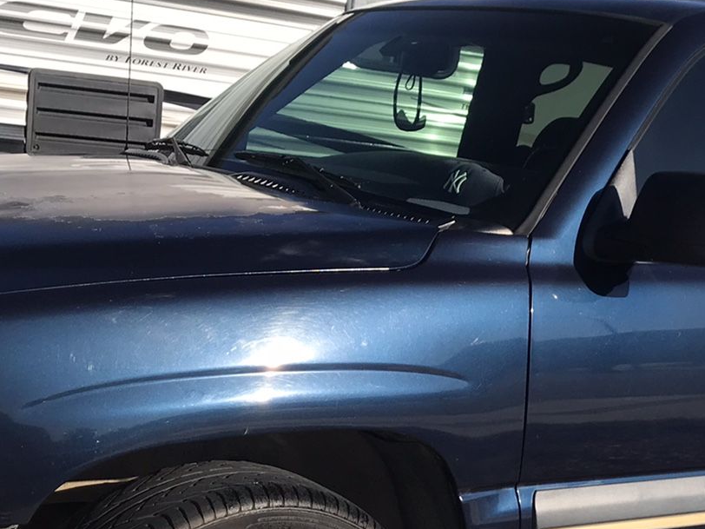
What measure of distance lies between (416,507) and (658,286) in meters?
0.73

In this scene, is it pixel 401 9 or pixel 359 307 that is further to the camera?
pixel 401 9

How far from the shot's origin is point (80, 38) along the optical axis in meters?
7.03

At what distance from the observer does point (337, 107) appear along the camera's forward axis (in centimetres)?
373

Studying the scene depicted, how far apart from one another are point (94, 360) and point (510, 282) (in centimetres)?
90

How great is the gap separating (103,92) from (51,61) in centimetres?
28

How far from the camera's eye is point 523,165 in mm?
3195

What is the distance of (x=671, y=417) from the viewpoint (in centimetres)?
311

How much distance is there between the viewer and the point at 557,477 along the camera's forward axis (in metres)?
2.99

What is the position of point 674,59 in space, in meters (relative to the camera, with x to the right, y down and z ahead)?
(0.75, -0.48, 3.30)

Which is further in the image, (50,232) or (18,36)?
(18,36)

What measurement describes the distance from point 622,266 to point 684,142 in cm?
43

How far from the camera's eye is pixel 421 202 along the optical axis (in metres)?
3.17

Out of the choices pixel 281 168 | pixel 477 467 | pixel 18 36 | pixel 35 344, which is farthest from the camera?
pixel 18 36

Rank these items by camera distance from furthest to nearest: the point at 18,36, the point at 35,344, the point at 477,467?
the point at 18,36 > the point at 477,467 > the point at 35,344

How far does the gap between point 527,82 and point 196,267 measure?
1.15 metres

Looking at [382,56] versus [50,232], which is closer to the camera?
[50,232]

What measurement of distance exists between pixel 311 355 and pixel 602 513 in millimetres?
830

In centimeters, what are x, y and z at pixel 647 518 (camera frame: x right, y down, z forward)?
(66, 57, 312)

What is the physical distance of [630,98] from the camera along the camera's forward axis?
3216 mm

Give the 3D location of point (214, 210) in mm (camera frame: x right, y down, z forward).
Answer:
(-277, -107, 2926)

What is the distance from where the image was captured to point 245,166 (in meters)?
3.55

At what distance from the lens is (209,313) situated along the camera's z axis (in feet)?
8.46
